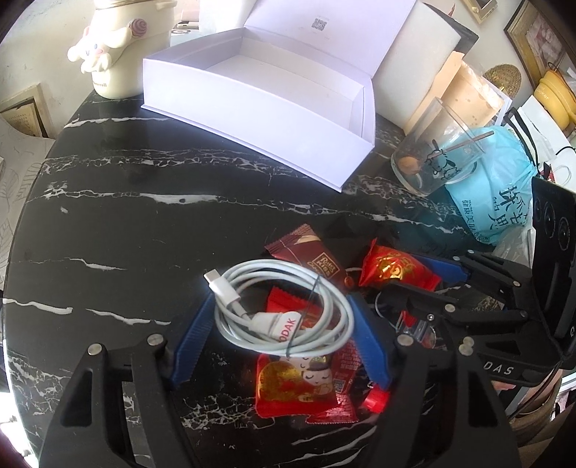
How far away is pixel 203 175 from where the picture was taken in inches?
6.32

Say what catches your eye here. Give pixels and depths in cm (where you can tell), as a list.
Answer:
- tabletop (142,231): 12.6 cm
- coiled cable (285,312)

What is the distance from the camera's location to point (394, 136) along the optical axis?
316 mm

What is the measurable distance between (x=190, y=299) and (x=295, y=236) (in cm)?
8.1

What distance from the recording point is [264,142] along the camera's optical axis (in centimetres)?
18.1

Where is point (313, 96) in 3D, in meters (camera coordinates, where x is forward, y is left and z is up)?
(0.273, -0.037, 0.192)

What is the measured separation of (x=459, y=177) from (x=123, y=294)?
1.263 feet

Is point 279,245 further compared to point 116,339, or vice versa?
point 279,245

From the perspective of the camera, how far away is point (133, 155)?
0.15m

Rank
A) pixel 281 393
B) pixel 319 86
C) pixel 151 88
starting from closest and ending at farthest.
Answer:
pixel 281 393 < pixel 151 88 < pixel 319 86

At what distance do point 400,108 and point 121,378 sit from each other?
458mm

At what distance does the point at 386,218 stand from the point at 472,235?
219 millimetres

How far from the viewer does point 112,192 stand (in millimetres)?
128

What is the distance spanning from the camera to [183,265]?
127mm

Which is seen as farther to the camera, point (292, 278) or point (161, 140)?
point (161, 140)

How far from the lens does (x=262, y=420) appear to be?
99 mm

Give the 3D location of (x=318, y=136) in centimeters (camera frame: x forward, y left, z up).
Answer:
(16.2, -2.4, 7.5)

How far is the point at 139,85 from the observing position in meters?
0.16
